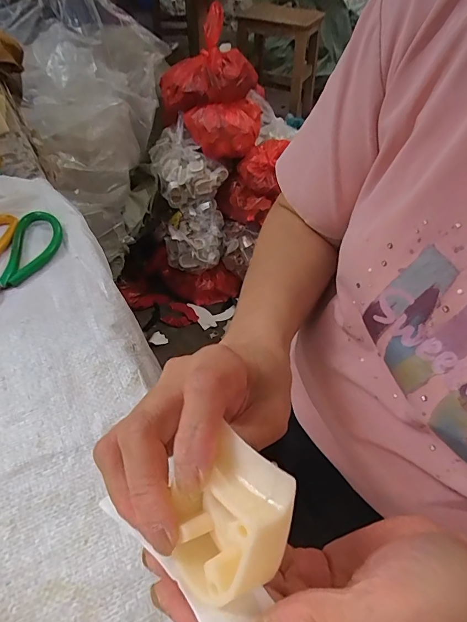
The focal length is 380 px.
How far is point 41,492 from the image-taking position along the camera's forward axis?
264 mm

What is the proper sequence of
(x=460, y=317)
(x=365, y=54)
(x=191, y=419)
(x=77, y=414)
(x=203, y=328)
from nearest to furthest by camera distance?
(x=191, y=419) → (x=460, y=317) → (x=365, y=54) → (x=77, y=414) → (x=203, y=328)

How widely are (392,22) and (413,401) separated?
22.3cm

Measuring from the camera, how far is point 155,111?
114.6cm

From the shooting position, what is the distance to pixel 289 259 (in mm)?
317

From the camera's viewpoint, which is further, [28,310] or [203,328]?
[203,328]

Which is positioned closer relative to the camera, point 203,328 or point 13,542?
point 13,542

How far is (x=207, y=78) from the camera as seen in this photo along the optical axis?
1.06m

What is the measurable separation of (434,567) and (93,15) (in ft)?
4.34

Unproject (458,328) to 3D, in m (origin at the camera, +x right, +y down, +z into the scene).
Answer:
(0.126, 0.010, 0.214)

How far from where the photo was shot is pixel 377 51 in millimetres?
234

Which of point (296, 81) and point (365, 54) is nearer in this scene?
point (365, 54)

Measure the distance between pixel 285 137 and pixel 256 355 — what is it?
3.821 ft

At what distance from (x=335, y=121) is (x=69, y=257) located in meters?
0.28

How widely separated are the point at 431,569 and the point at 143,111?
46.74 inches

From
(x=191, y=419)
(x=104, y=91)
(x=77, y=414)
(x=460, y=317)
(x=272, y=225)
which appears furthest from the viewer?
(x=104, y=91)

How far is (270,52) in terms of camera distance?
7.811 ft

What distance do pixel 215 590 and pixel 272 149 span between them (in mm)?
1149

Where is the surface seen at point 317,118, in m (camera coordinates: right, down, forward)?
(0.065, -0.150, 0.301)

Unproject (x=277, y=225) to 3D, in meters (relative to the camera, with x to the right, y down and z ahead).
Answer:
(0.040, -0.077, 0.346)

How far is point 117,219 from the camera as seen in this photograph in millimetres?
1058

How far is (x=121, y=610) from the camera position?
22.5cm

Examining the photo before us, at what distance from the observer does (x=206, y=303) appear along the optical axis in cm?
127.5
